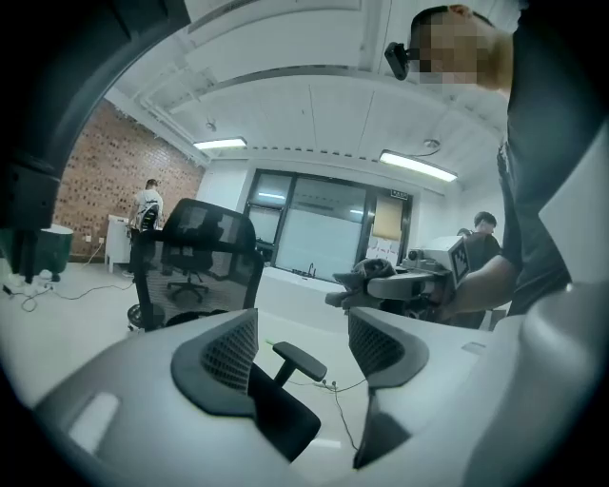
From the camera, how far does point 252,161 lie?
2930 mm

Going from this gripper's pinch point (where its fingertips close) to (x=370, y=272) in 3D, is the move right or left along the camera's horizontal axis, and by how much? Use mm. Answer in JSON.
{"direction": "right", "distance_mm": 86}

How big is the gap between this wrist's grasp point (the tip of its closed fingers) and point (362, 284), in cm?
10.7

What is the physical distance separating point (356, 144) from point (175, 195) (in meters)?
3.893

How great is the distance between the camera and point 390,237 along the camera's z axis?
2.614 m

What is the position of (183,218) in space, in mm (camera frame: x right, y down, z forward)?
(-433, -74, 413)

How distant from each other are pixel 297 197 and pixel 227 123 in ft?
6.742

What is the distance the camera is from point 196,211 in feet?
1.511

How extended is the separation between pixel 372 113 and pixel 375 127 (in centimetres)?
25.9

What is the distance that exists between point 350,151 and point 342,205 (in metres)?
1.077

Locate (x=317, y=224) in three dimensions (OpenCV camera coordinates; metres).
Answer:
(0.239, -0.296, 2.919)

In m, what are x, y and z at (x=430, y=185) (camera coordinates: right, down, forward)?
(2.484, -1.064, 2.214)

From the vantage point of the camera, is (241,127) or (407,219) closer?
(241,127)

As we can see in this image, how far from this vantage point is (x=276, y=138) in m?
2.384

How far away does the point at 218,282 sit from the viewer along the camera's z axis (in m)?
0.522

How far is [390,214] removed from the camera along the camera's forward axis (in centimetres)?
265.1

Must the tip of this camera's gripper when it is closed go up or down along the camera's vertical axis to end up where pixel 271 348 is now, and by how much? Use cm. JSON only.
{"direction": "down", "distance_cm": 111.0}

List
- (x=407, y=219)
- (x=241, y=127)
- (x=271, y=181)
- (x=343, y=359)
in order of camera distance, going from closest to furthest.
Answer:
(x=343, y=359) → (x=241, y=127) → (x=407, y=219) → (x=271, y=181)

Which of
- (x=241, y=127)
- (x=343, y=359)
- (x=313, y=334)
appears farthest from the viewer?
(x=241, y=127)

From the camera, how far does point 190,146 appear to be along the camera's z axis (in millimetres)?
2404

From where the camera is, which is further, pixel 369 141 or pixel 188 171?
pixel 188 171

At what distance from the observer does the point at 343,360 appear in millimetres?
1287

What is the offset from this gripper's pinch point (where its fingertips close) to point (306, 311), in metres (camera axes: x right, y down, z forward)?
(0.009, 1.035, 1.901)

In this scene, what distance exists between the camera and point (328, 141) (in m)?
2.215

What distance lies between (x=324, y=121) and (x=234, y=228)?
2.199 metres

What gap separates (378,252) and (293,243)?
5.644 ft

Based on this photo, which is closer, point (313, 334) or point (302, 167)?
point (313, 334)
